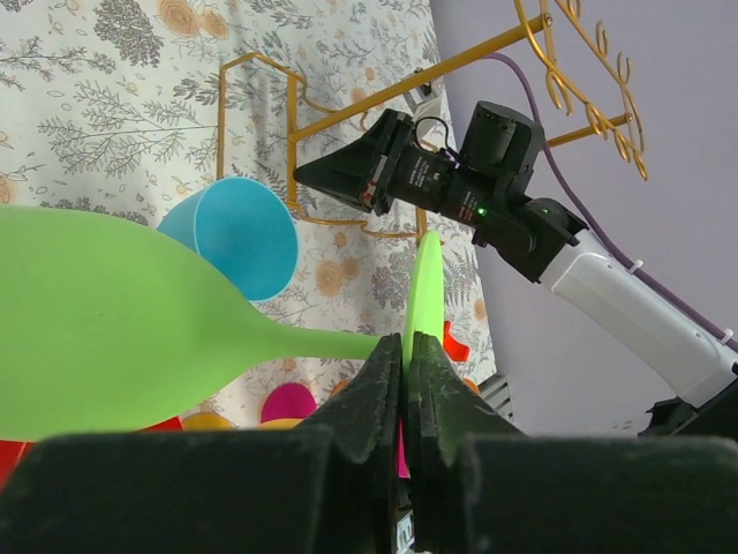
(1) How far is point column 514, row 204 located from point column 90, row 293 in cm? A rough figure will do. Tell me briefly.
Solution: 40 centimetres
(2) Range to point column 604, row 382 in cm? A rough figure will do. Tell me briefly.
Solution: 81 centimetres, roughly.
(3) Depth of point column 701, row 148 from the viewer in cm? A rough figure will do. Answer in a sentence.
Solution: Its depth is about 67 centimetres.
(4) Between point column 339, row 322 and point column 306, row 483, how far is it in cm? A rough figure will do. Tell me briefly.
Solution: Best guess: 60 centimetres.
